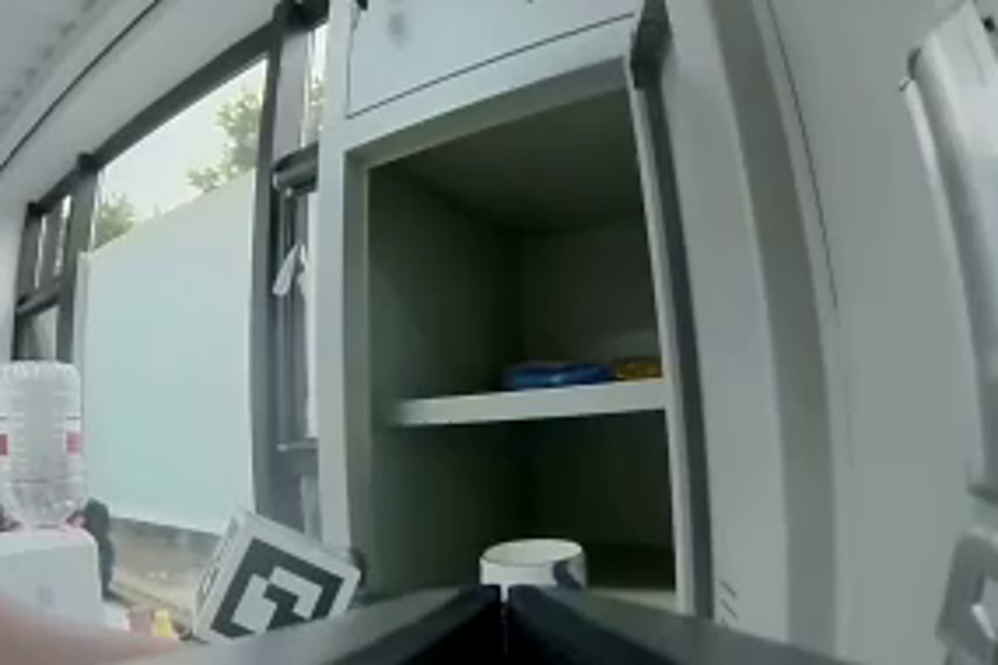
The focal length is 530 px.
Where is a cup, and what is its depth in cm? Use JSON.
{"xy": [551, 565], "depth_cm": 34.6}
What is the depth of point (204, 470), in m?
1.585
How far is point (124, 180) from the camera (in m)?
2.161
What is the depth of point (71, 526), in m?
1.162
